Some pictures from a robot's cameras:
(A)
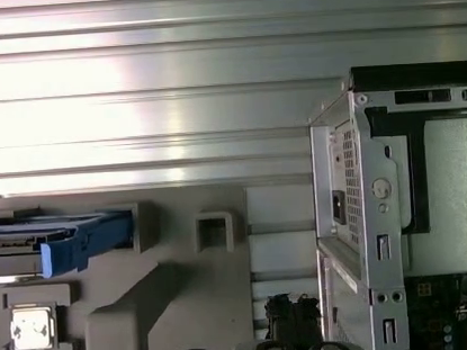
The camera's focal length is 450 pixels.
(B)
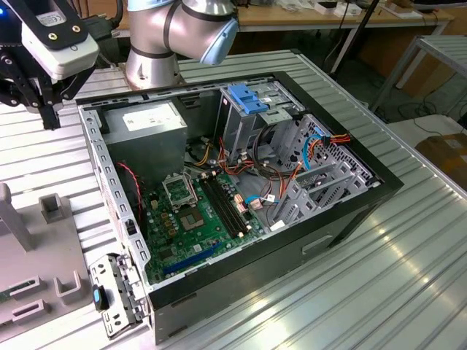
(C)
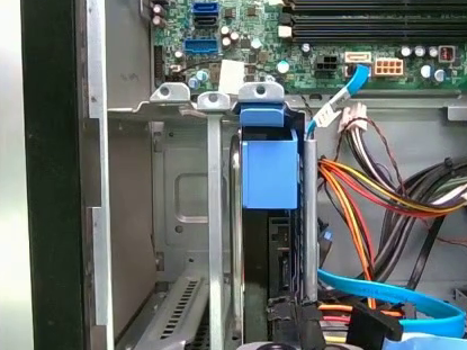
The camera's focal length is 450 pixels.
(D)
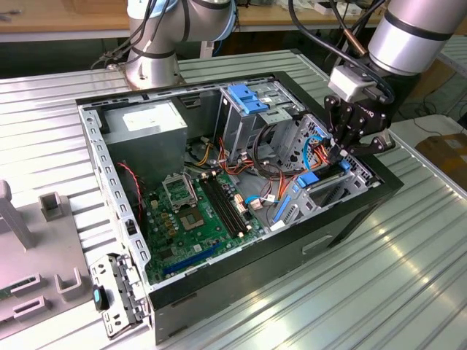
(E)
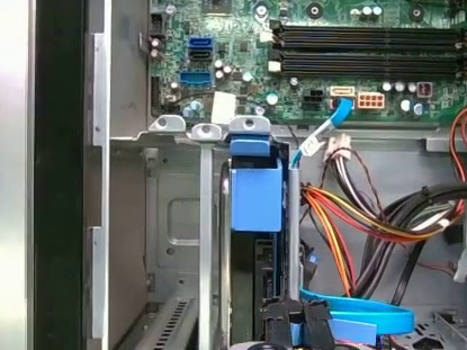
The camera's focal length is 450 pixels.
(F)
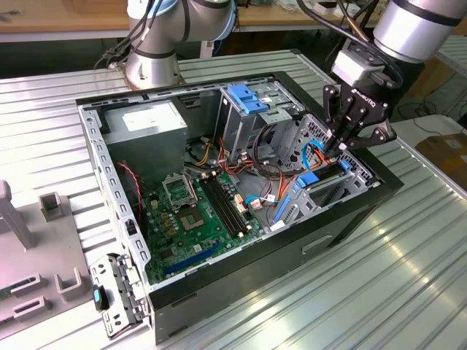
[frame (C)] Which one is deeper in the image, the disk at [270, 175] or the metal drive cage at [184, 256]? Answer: metal drive cage
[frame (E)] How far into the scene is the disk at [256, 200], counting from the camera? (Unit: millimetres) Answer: 186
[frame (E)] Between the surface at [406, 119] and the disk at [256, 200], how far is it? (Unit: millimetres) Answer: 184
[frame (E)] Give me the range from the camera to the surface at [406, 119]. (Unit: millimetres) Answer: 318
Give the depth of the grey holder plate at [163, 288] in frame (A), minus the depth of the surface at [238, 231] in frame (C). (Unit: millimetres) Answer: 157
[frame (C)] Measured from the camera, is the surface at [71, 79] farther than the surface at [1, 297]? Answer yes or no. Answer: no
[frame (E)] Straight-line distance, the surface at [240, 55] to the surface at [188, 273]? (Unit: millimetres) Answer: 168
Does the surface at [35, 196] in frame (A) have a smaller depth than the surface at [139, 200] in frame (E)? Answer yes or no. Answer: no
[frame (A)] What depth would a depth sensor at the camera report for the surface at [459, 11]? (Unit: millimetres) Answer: 361
